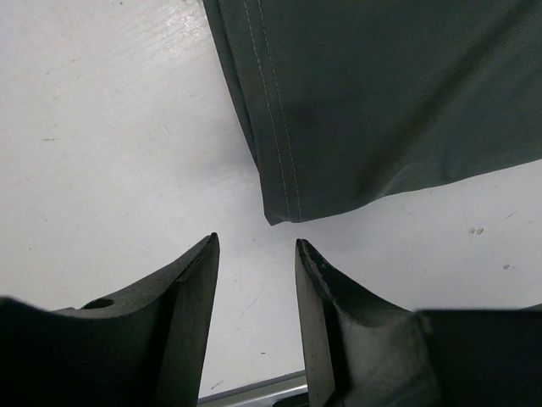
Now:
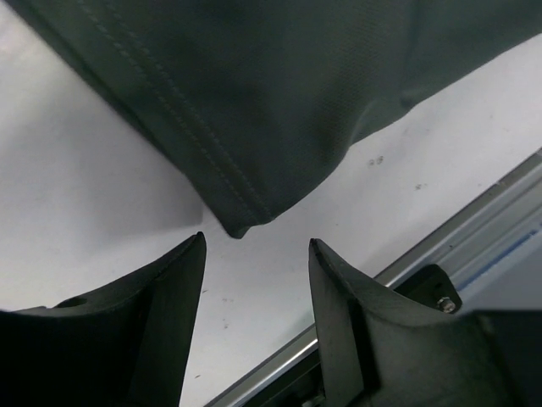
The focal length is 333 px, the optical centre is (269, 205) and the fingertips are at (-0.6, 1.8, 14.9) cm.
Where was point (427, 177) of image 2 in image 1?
[517, 261]
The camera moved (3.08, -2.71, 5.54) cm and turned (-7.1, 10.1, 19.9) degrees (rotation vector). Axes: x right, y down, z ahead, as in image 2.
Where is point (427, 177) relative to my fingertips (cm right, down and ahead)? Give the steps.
In image 1: (517, 261)
Lens distortion: small
With the camera's turn undone = (517, 261) rotated by (7.1, -10.1, -19.9) degrees = (434, 147)
Disparity in y = 147 - 177 = -30 px
Pixels from centre = 147 - 205 = -58 px
Depth = (focal length * move down - pixels from centre * move ahead) / disparity = (333 * (-2.71) - (-58) * 5.54) / (-30) = (-902.43 - (-321.32)) / (-30) = -581.11 / (-30) = 19.4 cm
Right of the camera = (x - centre x) * depth / focal length = (427 - 269) * 19.4 / 333 = 9.2 cm
Down from the camera = (y - centre y) * depth / focal length = (177 - 205) * 19.4 / 333 = -1.6 cm
Offset = (right, down, depth) - fingertips = (9.2, -1.6, 19.4) - (-0.6, 1.8, 14.9) = (9.8, -3.4, 4.5) cm
Between the fingers? no
